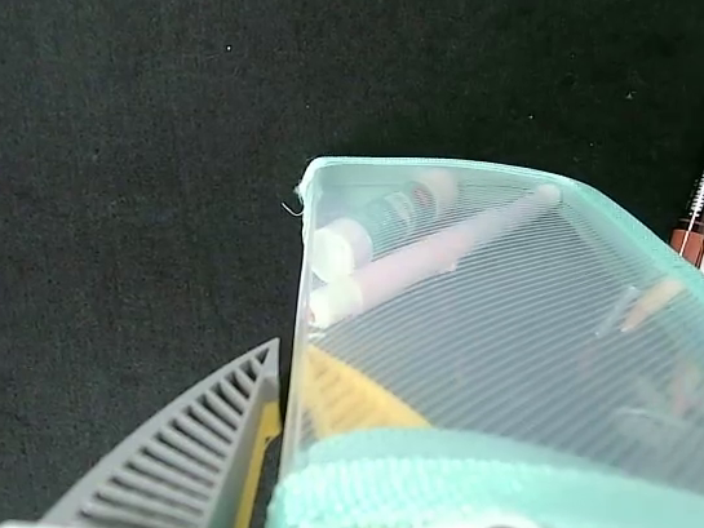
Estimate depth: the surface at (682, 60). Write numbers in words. two hundred thirty-nine millimetres
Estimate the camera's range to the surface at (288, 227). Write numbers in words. two hundred forty-eight millimetres
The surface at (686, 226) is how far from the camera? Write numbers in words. two hundred fifty-one millimetres
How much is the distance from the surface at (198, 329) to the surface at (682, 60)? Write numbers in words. two hundred twenty-seven millimetres
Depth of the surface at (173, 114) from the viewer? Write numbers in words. two hundred thirty-seven millimetres
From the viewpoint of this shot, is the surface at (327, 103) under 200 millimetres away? no
